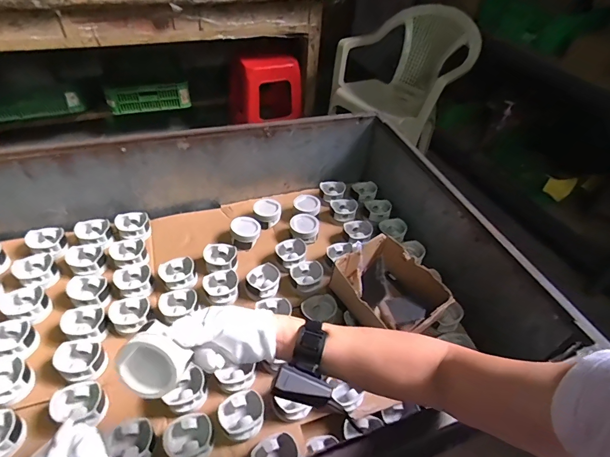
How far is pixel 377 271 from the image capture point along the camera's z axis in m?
0.769

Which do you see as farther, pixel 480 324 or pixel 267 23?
pixel 267 23

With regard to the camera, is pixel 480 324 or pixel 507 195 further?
pixel 507 195

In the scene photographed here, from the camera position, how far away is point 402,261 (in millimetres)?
799

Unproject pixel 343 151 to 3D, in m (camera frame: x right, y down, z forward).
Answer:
(0.114, -0.226, 1.072)

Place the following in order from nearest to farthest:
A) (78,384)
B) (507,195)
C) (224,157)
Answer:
(78,384) < (224,157) < (507,195)

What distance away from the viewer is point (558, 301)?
2.024 feet

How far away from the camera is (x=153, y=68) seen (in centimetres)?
206.6

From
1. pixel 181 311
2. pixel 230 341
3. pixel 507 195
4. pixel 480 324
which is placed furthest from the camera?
pixel 507 195

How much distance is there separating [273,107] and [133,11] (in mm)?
703

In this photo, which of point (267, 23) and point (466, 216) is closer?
point (466, 216)

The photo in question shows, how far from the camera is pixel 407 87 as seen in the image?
5.986 ft

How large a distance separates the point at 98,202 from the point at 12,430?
516mm

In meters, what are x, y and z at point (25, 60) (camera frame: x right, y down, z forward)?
(-1.327, -0.801, 1.742)

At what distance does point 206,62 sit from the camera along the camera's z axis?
2.012 meters

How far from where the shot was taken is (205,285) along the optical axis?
0.818 m

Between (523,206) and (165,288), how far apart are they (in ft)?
5.272

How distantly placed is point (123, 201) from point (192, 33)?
0.907 m

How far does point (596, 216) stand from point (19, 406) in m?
1.859

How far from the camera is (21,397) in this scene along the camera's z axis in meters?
0.632

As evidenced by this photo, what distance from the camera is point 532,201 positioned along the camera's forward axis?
5.456ft

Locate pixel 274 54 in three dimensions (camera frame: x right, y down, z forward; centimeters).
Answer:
(-14.3, -81.5, 171.8)

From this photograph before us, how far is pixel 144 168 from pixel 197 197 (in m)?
0.165
